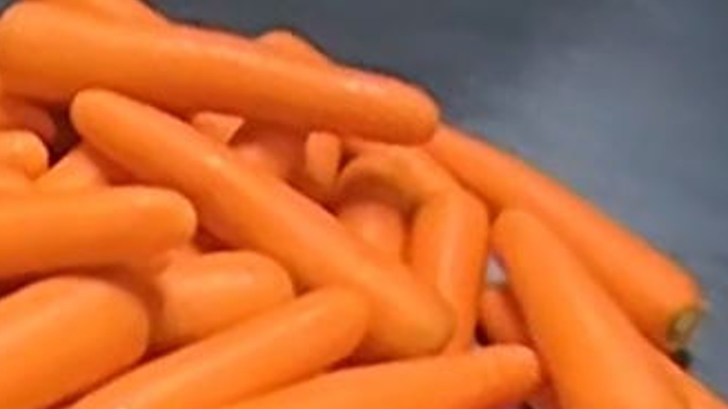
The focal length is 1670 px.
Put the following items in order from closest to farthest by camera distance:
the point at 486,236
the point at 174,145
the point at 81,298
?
the point at 81,298, the point at 174,145, the point at 486,236

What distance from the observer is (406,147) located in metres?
0.90

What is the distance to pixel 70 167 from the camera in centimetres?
79.7

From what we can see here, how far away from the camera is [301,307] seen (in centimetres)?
70.3

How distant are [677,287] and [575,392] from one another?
0.14 meters

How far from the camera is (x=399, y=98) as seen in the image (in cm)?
87.7

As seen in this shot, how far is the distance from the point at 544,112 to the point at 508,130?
0.090 feet

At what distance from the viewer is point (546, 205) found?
882 millimetres

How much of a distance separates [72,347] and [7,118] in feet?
0.90

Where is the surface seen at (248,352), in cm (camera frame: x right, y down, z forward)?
(-4.7, 6.0, 67.1)

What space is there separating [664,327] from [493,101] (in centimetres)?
33.1

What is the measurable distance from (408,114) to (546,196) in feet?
0.28

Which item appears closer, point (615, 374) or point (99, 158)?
point (615, 374)

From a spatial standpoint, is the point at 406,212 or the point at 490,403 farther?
the point at 406,212

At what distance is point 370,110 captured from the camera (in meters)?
0.89

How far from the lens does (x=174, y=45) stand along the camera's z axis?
86.5 cm

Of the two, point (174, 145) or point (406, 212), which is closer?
point (174, 145)

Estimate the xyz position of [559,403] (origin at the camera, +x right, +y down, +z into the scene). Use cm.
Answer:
(8.5, 8.7, 73.9)

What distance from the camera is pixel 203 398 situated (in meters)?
0.66

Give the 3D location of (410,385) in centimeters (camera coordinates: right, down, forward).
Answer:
(2.0, 7.7, 71.6)

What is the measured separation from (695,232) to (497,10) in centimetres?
32.7

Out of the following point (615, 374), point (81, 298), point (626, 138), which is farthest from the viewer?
point (626, 138)

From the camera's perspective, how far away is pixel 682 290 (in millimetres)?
841
